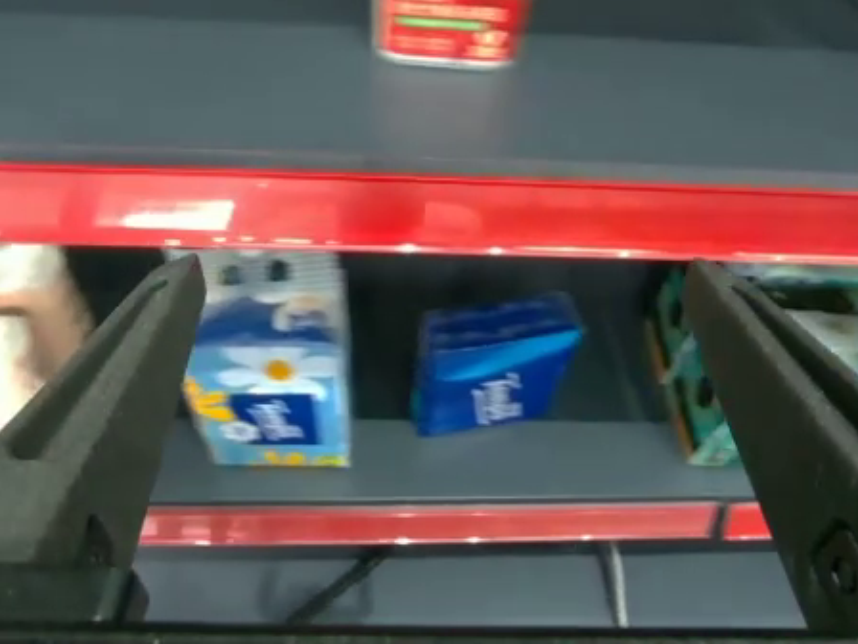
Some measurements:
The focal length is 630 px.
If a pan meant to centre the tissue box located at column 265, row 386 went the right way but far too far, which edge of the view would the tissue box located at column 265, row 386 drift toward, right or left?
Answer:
Right
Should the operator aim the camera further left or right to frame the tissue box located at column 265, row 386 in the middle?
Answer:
Left
